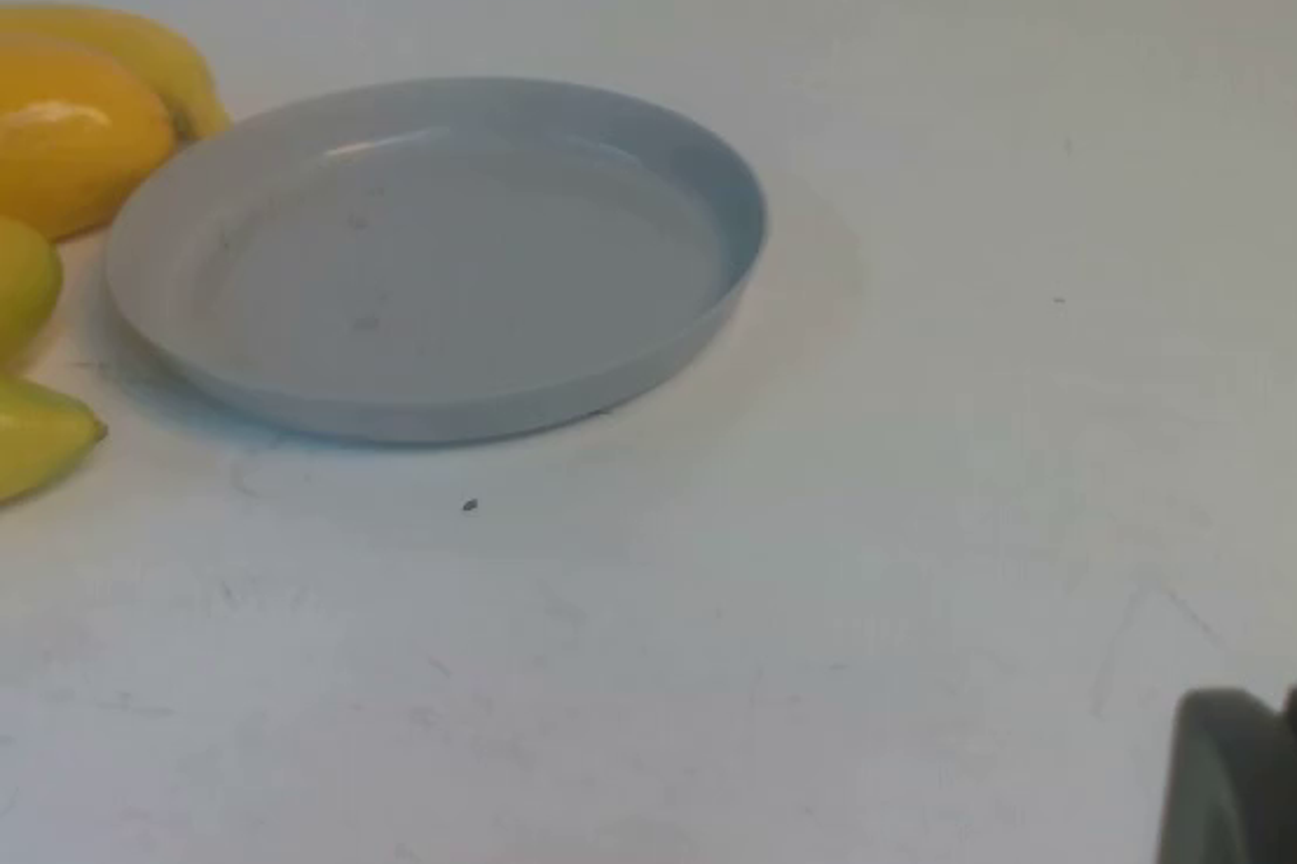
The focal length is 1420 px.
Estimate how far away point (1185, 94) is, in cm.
55.1
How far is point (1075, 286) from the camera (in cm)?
44.4
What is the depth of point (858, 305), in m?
0.434
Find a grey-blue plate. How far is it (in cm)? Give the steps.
Position in the image: (448, 247)
Opposite edges: (101, 262), (757, 262)
Size in pixels = 757 - 101 = 656 px
True size ≈ 18.8 cm
Depth = focal length × true size / size in pixels = 1420 × 18.8 / 656 = 40.7 cm
